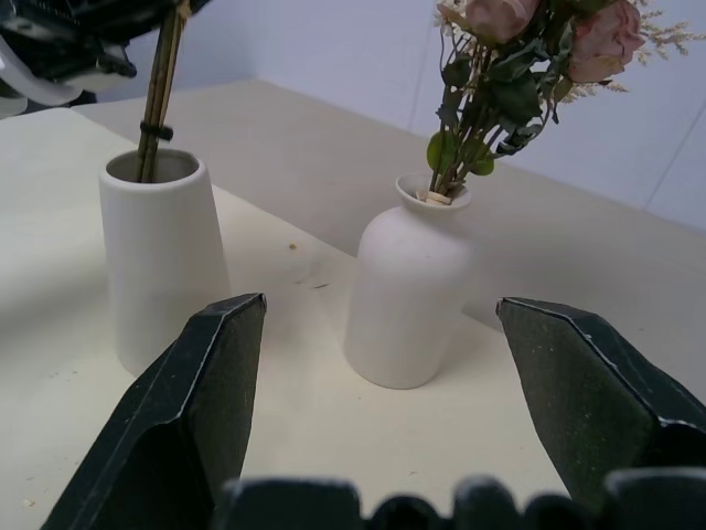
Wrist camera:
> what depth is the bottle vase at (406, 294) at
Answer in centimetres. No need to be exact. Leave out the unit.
26
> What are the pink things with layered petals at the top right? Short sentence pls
They are pink roses, possibly artificial.
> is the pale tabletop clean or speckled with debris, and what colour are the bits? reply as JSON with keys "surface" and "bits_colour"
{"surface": "speckled with debris", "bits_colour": "brown"}
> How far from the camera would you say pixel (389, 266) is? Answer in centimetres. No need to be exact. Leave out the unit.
26
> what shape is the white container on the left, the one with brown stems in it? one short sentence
It's a tall, roughly straight-sided cylinder with an open round top.
